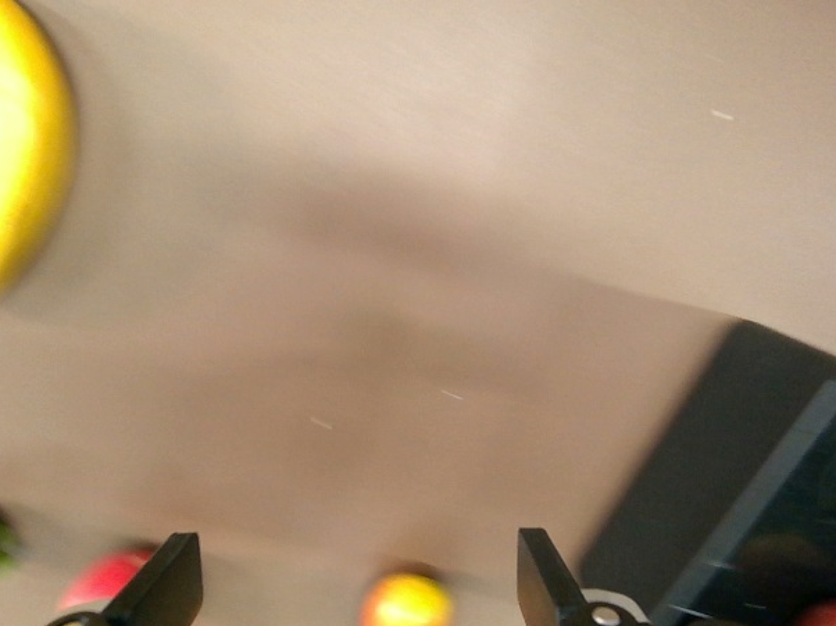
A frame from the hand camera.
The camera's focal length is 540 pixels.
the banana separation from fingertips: 27.1 cm
